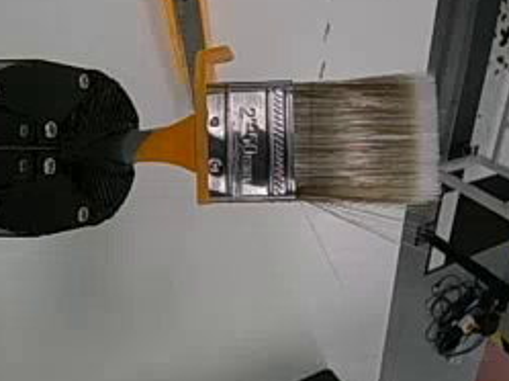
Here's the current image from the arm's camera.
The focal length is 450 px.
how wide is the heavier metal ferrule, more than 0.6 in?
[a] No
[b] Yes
[b] Yes
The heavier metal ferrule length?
2 in
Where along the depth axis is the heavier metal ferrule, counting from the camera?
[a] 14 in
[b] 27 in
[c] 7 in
[c] 7 in
